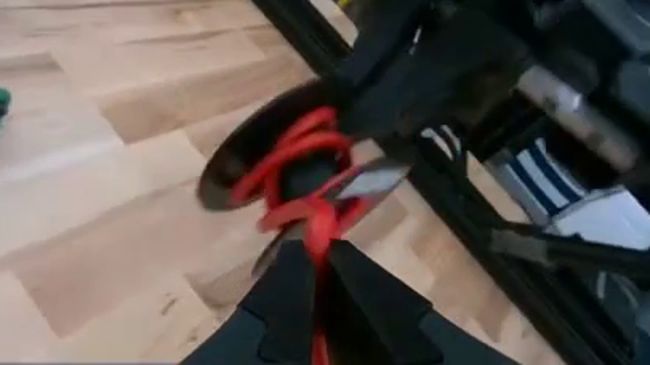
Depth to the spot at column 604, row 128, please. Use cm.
19.9 centimeters
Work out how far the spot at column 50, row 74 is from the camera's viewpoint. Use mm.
323 millimeters
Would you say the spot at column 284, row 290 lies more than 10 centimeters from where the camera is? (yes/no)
no
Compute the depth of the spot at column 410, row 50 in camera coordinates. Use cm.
20.2 centimeters
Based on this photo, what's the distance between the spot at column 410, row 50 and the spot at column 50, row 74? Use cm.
24.7 centimeters
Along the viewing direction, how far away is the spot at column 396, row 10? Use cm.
19.6 centimeters
